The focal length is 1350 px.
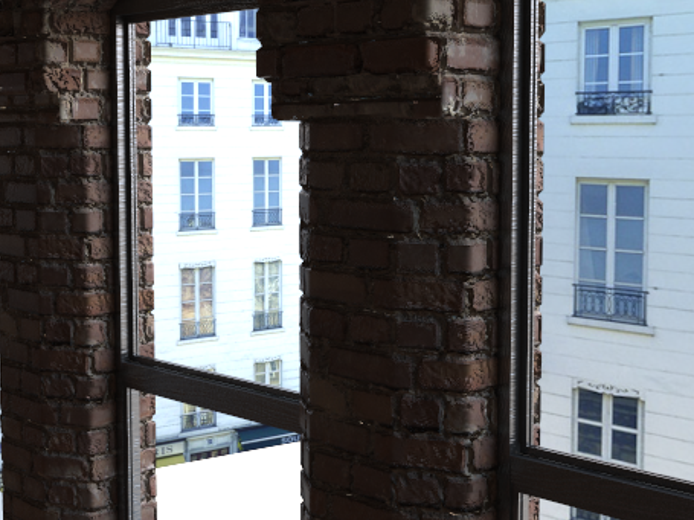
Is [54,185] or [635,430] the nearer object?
[635,430]

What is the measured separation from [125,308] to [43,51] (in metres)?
0.74

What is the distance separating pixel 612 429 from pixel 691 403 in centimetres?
19

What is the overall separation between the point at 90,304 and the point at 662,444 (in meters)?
1.84

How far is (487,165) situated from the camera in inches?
104

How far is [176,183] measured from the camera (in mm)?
3583

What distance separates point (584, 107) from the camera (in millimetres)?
2517

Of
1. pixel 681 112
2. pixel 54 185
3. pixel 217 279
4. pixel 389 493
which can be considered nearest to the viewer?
pixel 681 112

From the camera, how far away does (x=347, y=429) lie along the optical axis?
9.17 ft

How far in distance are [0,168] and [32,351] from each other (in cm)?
54

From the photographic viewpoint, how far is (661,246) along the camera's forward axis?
240cm

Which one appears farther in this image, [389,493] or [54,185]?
[54,185]

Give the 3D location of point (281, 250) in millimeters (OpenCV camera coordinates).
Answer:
(-157, -22, 3252)

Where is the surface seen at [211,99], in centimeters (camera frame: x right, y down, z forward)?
(-34, -41, 344)

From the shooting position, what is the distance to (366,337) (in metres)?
2.73

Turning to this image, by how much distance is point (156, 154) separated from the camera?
3648 mm

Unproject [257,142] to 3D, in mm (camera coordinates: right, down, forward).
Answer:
(-219, -287, 3300)

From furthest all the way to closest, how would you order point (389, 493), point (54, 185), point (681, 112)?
point (54, 185) → point (389, 493) → point (681, 112)

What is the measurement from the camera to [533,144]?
8.59 feet

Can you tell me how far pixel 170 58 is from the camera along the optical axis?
3571mm

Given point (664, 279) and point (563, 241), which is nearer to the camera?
point (664, 279)

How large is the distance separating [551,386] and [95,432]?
5.29 feet

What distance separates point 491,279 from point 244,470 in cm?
103
